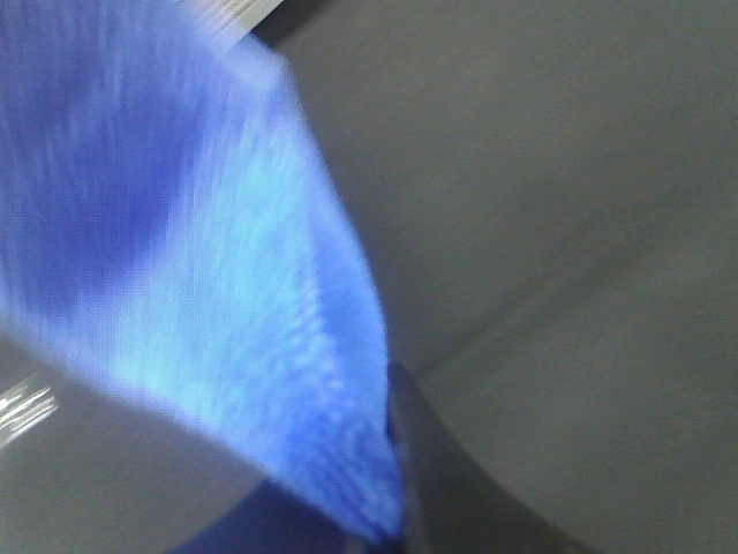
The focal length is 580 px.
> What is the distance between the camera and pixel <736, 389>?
approx. 44.8 cm
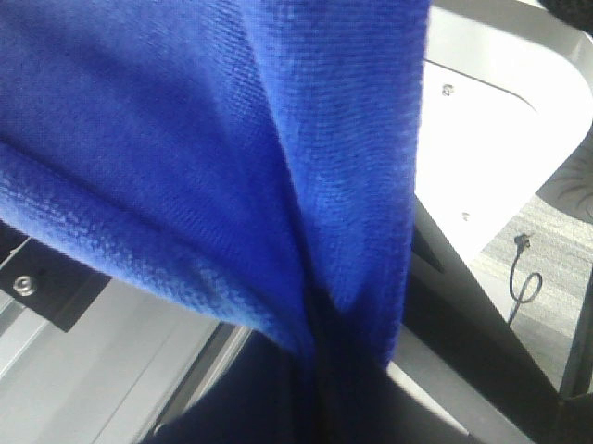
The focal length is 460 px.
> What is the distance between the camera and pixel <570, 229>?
approx. 129.5 cm
